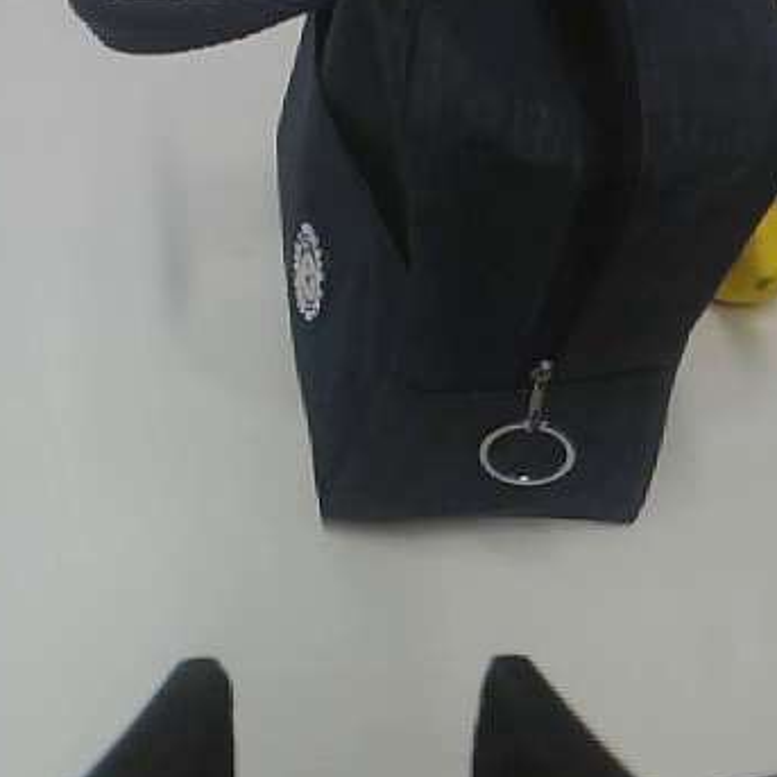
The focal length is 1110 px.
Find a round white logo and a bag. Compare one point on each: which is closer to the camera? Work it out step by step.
Round white logo: at (311, 277), depth ≈ 41.0 cm
Bag: at (542, 134), depth ≈ 29.7 cm
Depths: 29.7 < 41.0
Answer: bag
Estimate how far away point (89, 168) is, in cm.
52.8
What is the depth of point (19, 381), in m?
0.45
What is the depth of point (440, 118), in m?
0.29
